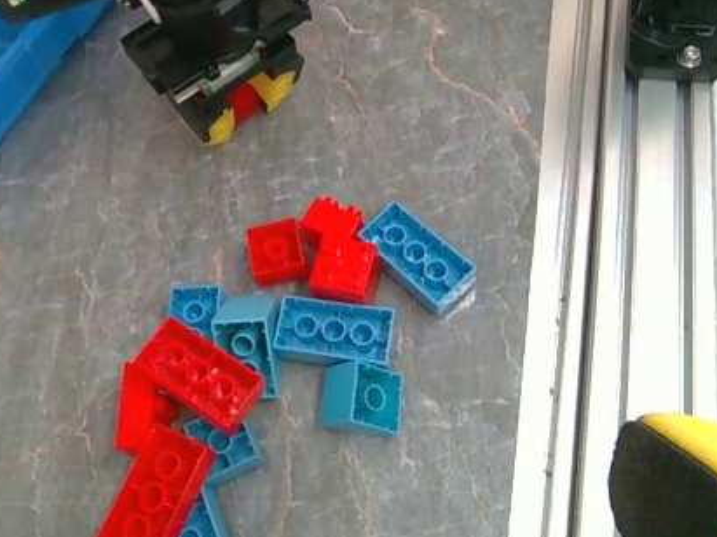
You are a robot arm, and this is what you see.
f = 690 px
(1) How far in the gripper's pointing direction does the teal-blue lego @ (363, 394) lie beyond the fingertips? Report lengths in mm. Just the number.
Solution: 205
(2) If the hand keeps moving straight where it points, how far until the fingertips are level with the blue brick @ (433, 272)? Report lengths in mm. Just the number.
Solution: 265
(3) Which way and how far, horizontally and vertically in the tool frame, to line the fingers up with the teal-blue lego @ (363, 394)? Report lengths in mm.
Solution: 43 to the right, then 180 down
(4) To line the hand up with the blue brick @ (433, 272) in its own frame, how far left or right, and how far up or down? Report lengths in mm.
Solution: 87 to the right, then 143 down
